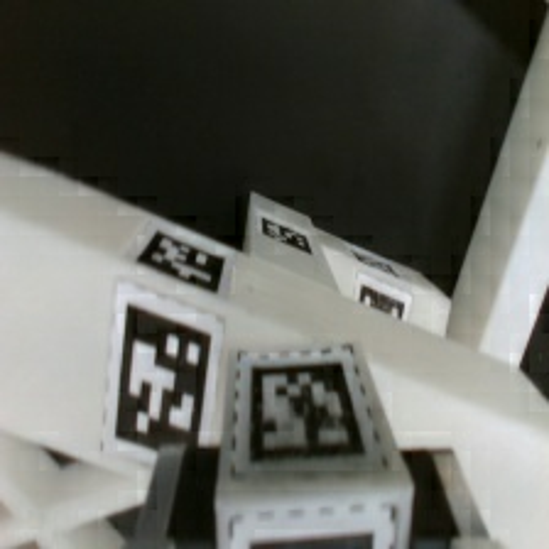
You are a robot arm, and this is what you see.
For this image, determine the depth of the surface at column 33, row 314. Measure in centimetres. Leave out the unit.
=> 9.7
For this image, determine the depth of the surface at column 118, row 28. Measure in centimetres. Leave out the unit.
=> 17.4
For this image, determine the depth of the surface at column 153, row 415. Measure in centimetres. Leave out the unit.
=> 10.3
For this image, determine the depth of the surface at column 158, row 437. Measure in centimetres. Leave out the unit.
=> 10.4
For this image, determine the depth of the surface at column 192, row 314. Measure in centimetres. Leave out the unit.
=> 10.0
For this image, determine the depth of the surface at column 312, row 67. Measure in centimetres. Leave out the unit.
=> 18.2
